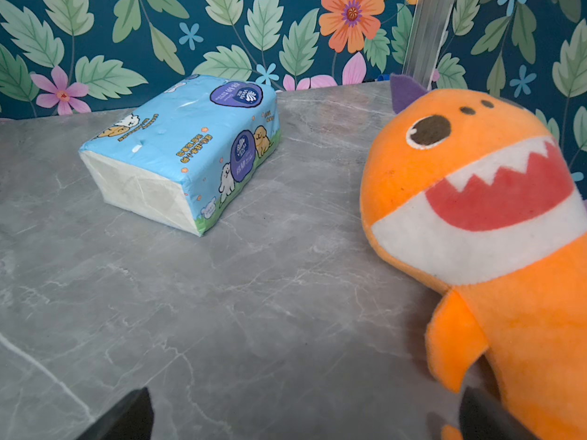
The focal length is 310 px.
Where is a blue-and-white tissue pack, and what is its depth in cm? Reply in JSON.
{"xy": [178, 157], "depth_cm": 21.3}
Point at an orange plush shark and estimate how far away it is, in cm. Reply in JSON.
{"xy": [475, 215], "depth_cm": 15.2}
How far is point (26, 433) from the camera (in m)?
0.159
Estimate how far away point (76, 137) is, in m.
0.340
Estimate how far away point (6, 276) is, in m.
0.221
